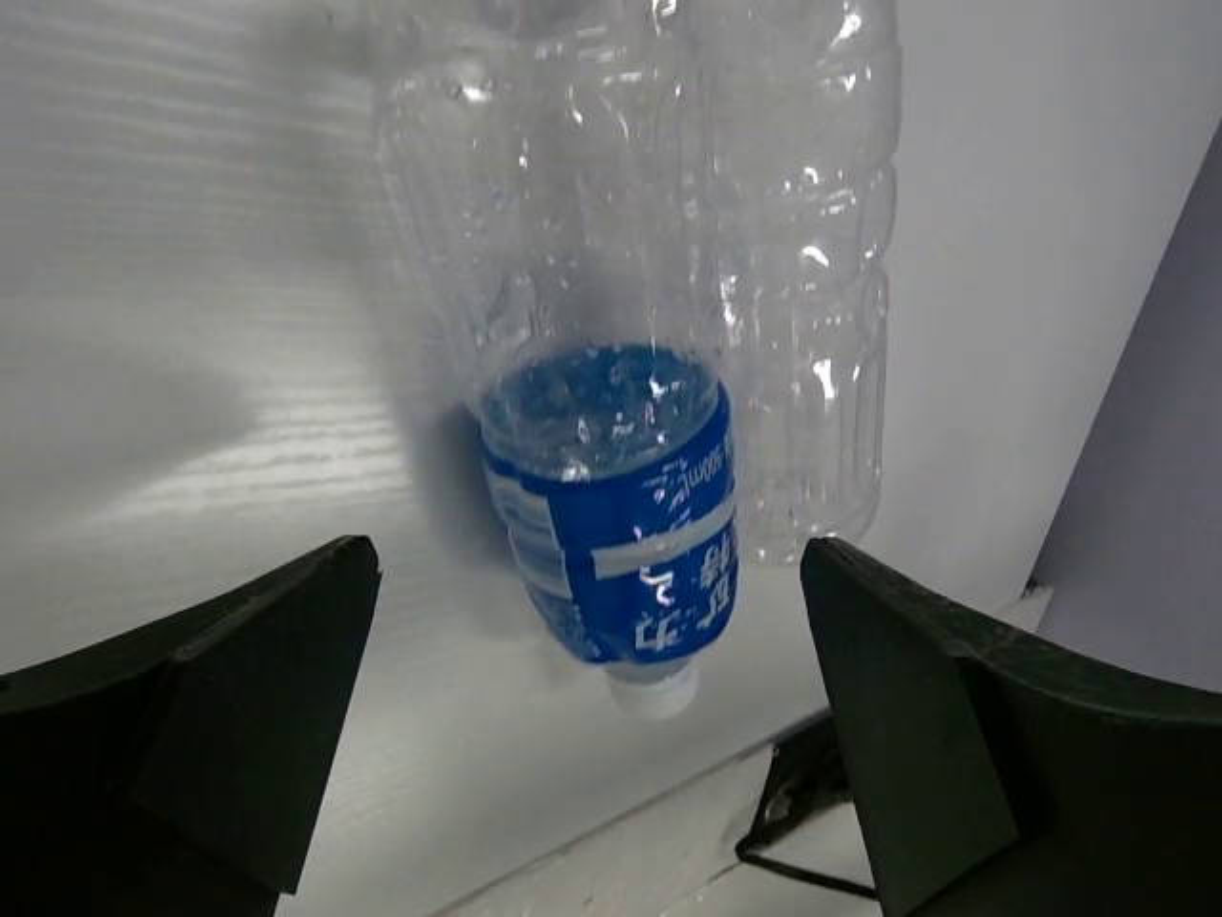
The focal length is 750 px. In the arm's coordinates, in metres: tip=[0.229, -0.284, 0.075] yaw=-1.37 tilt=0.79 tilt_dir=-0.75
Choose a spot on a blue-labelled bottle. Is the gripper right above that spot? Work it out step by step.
Blue-labelled bottle: pixel (545, 153)
Spot straight below the gripper: (496, 489)
Error right in the image ≈ 0.037 m
Error up in the image ≈ 0.069 m
Image right, in the arm's axes = (cos(yaw), sin(yaw)) = (cos(-1.37), sin(-1.37)) = (0.199, -0.980)
Image up, in the arm's axes = (-sin(yaw), cos(yaw)) = (0.980, 0.199)
Move = error right × image right + error up × image up = 0.037 × (0.199, -0.980) + 0.069 × (0.980, 0.199) = (0.075, -0.023) m
New position = tip + move = (0.229, -0.284) + (0.075, -0.023) = (0.304, -0.307) m
Distance to move = √(0.075² + (-0.023)²) = 0.078 m
Lined up (within 0.02 m)? 0.078 ≥ 0.02, so no
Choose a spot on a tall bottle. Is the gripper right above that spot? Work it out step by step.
Tall bottle: pixel (808, 75)
Spot straight below the gripper: (496, 489)
Error right in the image ≈ 0.076 m
Error up in the image ≈ 0.086 m
Image right, in the arm's axes = (cos(yaw), sin(yaw)) = (cos(-1.37), sin(-1.37)) = (0.199, -0.980)
Image up, in the arm's axes = (-sin(yaw), cos(yaw)) = (0.980, 0.199)
Move = error right × image right + error up × image up = 0.076 × (0.199, -0.980) + 0.086 × (0.980, 0.199) = (0.099, -0.057) m
New position = tip + move = (0.229, -0.284) + (0.099, -0.057) = (0.328, -0.341) m
Distance to move = √(0.099² + (-0.057)²) = 0.114 m
Lined up (within 0.02 m)? 0.114 ≥ 0.02, so no
